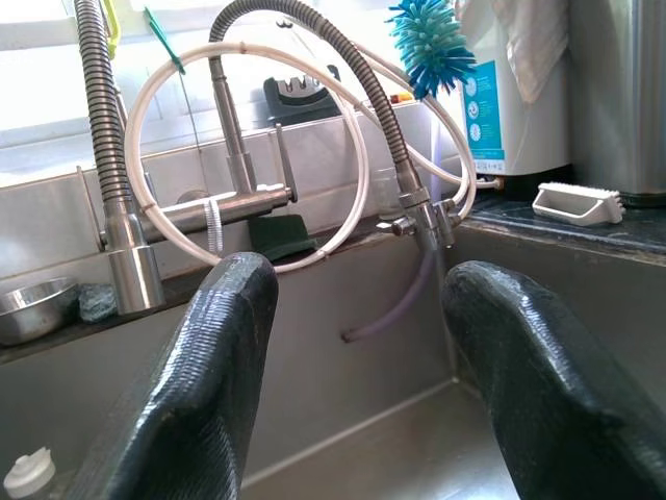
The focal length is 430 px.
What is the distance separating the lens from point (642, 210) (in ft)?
1.132

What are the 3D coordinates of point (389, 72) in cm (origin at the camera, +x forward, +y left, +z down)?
(35.3, -4.7, -14.3)

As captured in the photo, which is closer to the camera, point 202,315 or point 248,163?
point 202,315

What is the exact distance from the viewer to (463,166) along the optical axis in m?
0.388

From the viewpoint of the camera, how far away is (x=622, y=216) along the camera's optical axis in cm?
34.4

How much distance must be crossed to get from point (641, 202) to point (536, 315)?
1.196 ft

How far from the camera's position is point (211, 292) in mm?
74

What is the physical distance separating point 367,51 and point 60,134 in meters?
0.343

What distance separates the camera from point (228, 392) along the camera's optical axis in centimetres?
6.2

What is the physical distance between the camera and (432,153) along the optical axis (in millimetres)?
488

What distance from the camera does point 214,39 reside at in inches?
15.17

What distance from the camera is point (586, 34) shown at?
1.206 ft

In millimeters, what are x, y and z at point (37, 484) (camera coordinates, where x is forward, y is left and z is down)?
(294, 208, 171)

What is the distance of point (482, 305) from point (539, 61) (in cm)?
39.2

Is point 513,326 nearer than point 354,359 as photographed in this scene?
Yes

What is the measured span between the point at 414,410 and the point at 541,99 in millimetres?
371

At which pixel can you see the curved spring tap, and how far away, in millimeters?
(355,61), 325 millimeters

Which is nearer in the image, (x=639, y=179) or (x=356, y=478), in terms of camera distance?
(x=639, y=179)
